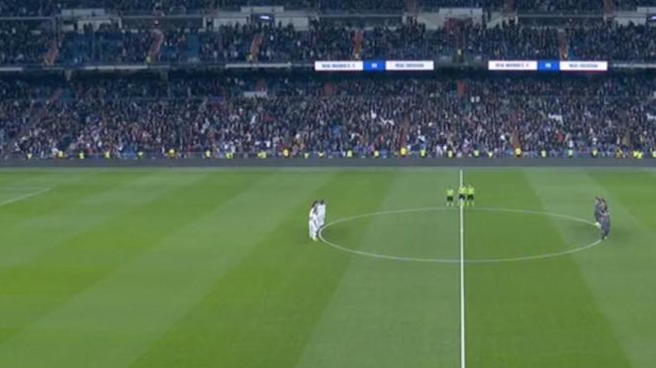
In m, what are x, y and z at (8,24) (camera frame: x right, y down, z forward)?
(-24.61, -12.34, 80.36)

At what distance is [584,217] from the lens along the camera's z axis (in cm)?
4305

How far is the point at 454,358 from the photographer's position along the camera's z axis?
24479mm

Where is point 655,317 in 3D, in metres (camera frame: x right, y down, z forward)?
(8.97, 3.67, 27.17)

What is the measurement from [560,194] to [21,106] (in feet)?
144

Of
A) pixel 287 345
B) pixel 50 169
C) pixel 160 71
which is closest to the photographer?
pixel 287 345

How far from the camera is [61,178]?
60.9 meters

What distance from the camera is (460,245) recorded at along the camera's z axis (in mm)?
37617

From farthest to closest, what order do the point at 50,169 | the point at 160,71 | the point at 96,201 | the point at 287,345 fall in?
the point at 160,71, the point at 50,169, the point at 96,201, the point at 287,345

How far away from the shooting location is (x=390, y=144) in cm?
7063

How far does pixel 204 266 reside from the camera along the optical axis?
1368 inches

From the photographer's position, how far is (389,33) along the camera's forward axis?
252 ft

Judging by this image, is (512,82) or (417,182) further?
(512,82)

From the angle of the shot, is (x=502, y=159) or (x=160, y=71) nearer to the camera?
(x=502, y=159)

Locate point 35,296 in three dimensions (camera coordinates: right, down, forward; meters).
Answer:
(-8.86, 3.42, 31.33)

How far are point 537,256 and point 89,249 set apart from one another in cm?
1637

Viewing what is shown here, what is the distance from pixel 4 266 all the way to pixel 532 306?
60.0ft

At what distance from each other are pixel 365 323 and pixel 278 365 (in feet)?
12.9

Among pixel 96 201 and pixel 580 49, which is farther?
pixel 580 49

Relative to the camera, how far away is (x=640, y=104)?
242ft

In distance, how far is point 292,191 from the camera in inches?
2090

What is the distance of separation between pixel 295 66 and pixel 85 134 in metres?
15.7

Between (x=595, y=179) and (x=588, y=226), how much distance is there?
17.2 metres
